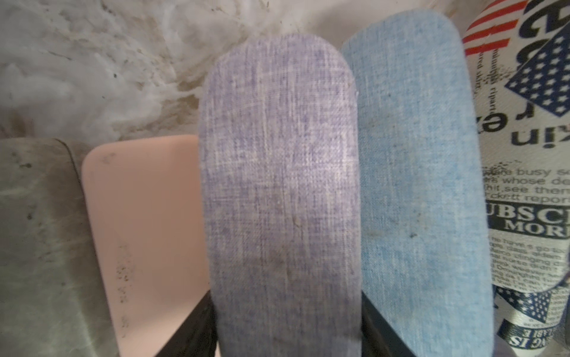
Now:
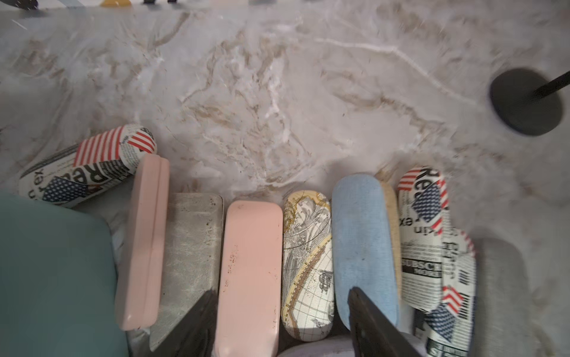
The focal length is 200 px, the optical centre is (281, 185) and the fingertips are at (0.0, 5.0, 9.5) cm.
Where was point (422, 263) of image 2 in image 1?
[528, 210]
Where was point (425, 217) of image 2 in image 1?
[556, 104]
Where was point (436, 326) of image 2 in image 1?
[526, 305]
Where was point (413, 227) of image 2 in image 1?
[509, 133]
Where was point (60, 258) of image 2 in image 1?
out of view
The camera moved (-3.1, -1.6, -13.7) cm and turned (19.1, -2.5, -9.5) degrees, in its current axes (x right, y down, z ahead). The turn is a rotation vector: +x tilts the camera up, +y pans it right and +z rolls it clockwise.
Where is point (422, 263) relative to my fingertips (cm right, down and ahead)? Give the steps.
In image 1: (528, 210)
Lens distortion: small
With the camera's turn undone = (528, 210) rotated by (-19.1, 2.5, 9.5) degrees = (577, 341)
Shift in x = 577 - 422 = 155 px
Pixels from centre = 577 - 281 = 296 px
Depth = (focal length × move right - pixels from centre × move ahead) / shift = (200 × (-3.1) - 296 × (-13.7)) / 155 = (-620 - (-4055.2)) / 155 = 3435.2 / 155 = 22.2 cm
Right of the camera ≈ 15.6 cm
Down from the camera ≈ 8.1 cm
From the fingertips = (right, down, depth) - fingertips = (15.6, 8.1, 22.2) - (0.0, 5.0, 9.5) = (15.6, 3.1, 12.7) cm
Between the fingers? no
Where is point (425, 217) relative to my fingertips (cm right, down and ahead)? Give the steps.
In image 1: (556, 104)
Lens distortion: small
With the camera's turn undone = (556, 104) rotated by (-19.1, 2.5, 9.5) degrees = (575, 219)
Shift in x = 575 - 425 = 150 px
Pixels from centre = 575 - 281 = 294 px
Depth = (focal length × move right - pixels from centre × move ahead) / shift = (200 × (-3.1) - 294 × (-13.7)) / 150 = (-620 - (-4027.8)) / 150 = 3407.8 / 150 = 22.7 cm
Right of the camera ≈ 16.4 cm
Down from the camera ≈ 3.4 cm
From the fingertips = (right, down, depth) - fingertips = (16.4, 3.4, 22.7) - (0.0, 5.0, 9.5) = (16.4, -1.6, 13.2) cm
Between the fingers? no
